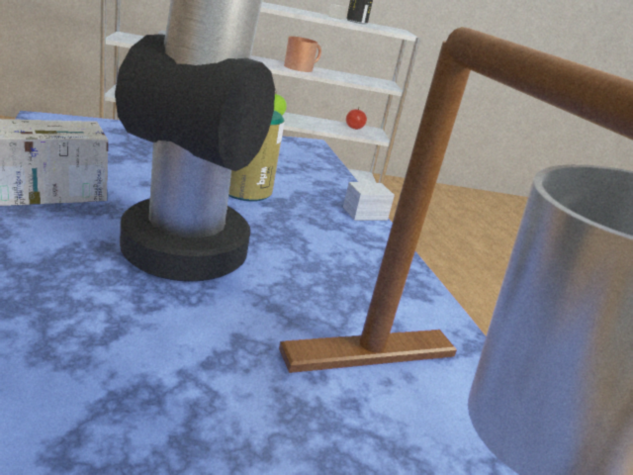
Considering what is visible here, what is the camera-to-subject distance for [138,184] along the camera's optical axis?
70.7 centimetres

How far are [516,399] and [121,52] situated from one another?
8.966ft

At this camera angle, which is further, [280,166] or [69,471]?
[280,166]

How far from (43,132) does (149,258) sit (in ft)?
0.682

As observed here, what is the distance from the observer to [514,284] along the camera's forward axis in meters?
0.219

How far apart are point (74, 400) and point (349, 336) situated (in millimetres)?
223

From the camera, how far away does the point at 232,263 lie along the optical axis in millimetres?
552

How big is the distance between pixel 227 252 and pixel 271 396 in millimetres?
167

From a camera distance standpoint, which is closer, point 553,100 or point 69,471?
point 553,100

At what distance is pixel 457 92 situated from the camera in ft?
1.221

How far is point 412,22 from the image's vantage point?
8.585 feet

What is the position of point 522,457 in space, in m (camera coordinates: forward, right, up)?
(0.226, 0.084, -0.090)

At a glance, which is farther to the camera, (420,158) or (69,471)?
(420,158)

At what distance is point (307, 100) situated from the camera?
275.5 centimetres

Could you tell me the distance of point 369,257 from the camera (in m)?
0.648

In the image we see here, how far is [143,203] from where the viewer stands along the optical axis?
586 millimetres

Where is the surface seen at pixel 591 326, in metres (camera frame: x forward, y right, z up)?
(0.191, 0.095, -0.031)

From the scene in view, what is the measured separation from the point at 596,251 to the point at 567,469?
9.3 cm

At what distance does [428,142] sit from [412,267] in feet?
0.920

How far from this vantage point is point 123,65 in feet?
1.583

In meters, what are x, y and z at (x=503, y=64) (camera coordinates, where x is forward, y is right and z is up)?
(0.313, 0.106, 0.098)

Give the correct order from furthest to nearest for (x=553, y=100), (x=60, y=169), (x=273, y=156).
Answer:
(x=273, y=156)
(x=60, y=169)
(x=553, y=100)

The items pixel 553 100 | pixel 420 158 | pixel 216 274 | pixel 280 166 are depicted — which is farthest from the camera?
pixel 280 166
